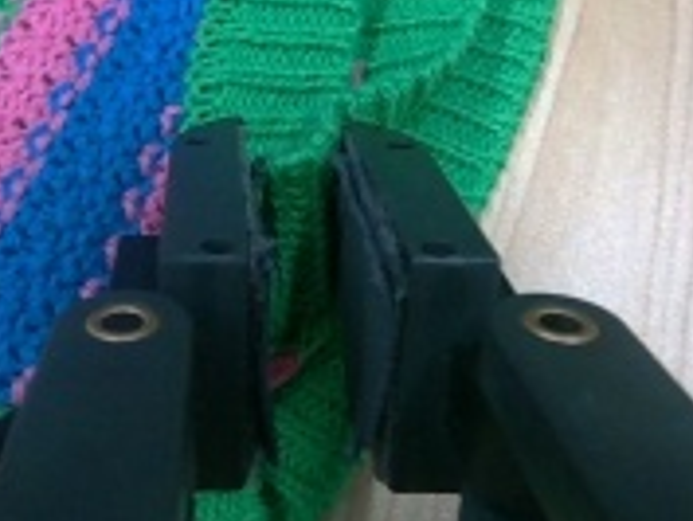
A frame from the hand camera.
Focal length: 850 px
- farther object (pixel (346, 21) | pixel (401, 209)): pixel (346, 21)
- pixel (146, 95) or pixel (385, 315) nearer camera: pixel (385, 315)
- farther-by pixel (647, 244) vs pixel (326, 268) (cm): 2
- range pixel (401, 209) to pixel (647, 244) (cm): 5
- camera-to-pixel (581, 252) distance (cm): 12
